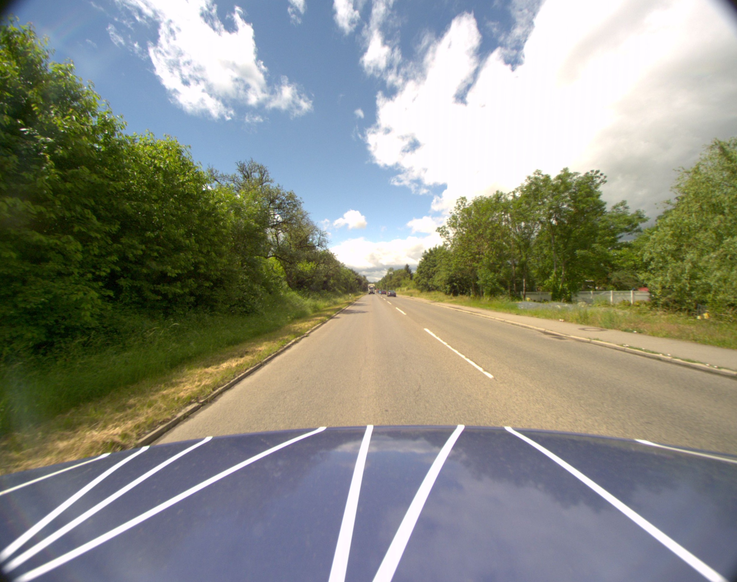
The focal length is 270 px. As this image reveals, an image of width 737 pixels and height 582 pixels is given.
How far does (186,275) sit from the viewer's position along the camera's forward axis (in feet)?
35.6

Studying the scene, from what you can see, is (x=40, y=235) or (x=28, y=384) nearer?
(x=28, y=384)

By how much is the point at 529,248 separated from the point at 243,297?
34.3 meters

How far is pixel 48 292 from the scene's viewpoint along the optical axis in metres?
5.02

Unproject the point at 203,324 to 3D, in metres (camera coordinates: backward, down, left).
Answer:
(-10.20, 1.28, 6.23)

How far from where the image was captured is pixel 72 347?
5794 mm

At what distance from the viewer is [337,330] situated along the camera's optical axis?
1143 cm

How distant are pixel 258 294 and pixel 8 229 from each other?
9.66 metres

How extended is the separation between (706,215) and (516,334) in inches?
256

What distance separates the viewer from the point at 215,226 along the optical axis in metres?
10.2

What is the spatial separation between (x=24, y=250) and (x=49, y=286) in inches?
42.9

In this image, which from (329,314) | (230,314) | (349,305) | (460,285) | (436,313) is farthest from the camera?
(460,285)

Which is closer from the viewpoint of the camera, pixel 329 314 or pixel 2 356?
pixel 2 356

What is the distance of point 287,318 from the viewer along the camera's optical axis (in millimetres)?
13610

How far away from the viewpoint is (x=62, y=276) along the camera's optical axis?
5.45m

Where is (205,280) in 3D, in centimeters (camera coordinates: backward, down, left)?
(-1093, -40, 658)

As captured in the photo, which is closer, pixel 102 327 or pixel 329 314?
pixel 102 327

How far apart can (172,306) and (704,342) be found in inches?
621

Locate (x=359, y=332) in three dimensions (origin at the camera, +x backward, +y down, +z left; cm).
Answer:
(-1033, 160, 32)

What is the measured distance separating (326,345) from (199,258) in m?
5.71

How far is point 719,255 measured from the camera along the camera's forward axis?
8.21 m

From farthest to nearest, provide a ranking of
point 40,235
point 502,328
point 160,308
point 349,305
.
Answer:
point 349,305 → point 502,328 → point 160,308 → point 40,235

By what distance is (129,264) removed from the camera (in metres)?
8.02
